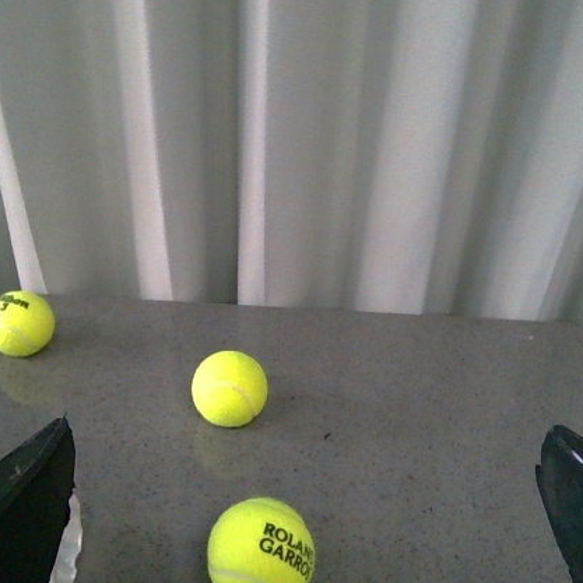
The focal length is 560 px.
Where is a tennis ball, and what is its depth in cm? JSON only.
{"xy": [259, 543], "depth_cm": 32.6}
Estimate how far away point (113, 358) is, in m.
0.59
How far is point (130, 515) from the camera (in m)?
0.42
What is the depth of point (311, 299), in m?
0.72
